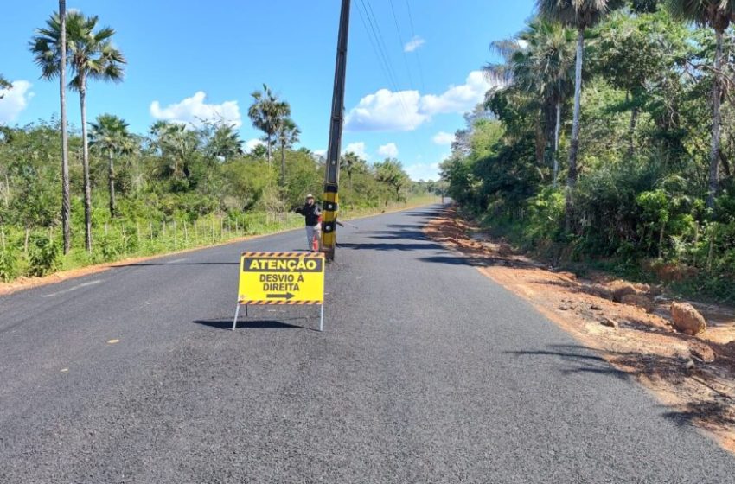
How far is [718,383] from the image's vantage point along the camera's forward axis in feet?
19.0

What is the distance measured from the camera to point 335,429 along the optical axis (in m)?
4.27

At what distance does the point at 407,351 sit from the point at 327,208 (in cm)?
775

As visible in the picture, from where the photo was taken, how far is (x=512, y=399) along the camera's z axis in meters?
4.93

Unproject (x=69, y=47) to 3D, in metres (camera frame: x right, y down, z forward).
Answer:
(-11.57, -7.54, 19.72)

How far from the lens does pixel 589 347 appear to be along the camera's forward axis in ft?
22.7

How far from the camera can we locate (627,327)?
854 cm

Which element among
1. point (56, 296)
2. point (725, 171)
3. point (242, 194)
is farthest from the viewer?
point (242, 194)

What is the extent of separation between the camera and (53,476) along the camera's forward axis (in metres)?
3.52

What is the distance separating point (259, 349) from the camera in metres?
6.32

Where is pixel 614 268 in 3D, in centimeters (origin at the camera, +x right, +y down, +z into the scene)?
(758, 81, 1560)

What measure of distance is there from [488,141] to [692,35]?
34934 millimetres

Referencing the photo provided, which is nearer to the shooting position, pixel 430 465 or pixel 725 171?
pixel 430 465

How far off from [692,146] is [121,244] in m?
21.5

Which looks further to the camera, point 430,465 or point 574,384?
point 574,384

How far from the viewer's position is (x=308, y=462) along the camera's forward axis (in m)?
3.74

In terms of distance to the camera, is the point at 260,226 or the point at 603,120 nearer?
the point at 603,120

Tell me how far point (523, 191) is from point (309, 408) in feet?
103

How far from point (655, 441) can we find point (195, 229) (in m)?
27.7

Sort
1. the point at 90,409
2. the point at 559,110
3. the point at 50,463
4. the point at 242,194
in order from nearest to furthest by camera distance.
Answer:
the point at 50,463 → the point at 90,409 → the point at 559,110 → the point at 242,194

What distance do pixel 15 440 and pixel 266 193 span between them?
1736 inches

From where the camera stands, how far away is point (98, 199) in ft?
131

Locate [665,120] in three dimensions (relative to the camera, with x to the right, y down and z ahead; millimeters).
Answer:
(10659, -4347, 18172)
